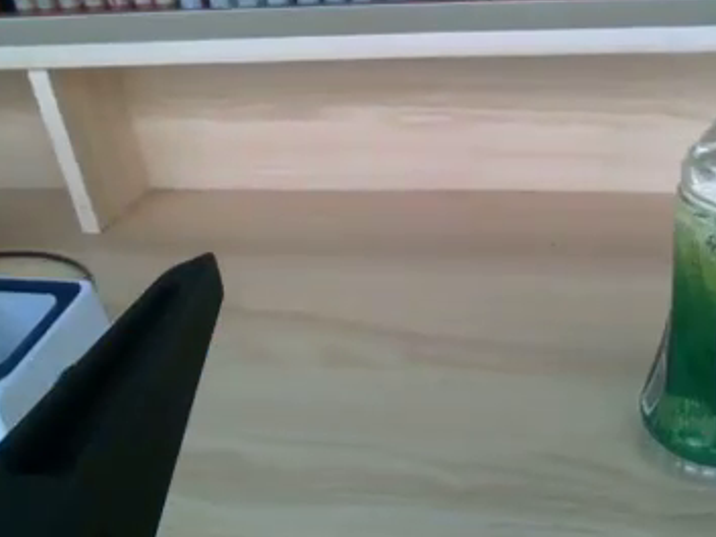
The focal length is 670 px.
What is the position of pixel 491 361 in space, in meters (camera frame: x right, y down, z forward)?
(0.091, 0.062, 0.448)

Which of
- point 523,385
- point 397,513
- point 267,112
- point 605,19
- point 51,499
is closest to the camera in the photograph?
point 51,499

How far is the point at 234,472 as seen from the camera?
39.6cm

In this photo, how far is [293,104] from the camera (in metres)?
0.678

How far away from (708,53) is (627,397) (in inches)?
12.92

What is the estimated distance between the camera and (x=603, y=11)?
0.535 m

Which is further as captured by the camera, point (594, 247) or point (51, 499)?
point (594, 247)

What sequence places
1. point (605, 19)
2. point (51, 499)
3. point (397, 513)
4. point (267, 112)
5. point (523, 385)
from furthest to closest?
point (267, 112) > point (605, 19) > point (523, 385) > point (397, 513) > point (51, 499)

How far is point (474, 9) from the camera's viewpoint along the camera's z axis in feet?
1.887

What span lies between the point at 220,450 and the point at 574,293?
0.276 m

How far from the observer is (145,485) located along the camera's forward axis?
92 millimetres

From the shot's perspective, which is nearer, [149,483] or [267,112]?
[149,483]

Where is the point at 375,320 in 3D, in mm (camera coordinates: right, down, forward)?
(14, 39, 501)

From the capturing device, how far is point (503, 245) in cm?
57.3

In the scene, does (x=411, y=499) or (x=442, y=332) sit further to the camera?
(x=442, y=332)

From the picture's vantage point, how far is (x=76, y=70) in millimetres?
653

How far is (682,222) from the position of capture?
29.1cm

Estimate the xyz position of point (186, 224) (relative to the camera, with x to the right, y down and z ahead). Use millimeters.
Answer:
(-163, -41, 684)

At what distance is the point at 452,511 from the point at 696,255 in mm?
181

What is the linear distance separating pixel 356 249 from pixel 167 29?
248mm

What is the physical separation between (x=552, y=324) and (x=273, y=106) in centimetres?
36.4

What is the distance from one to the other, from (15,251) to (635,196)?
588 millimetres

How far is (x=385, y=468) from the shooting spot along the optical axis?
0.384m
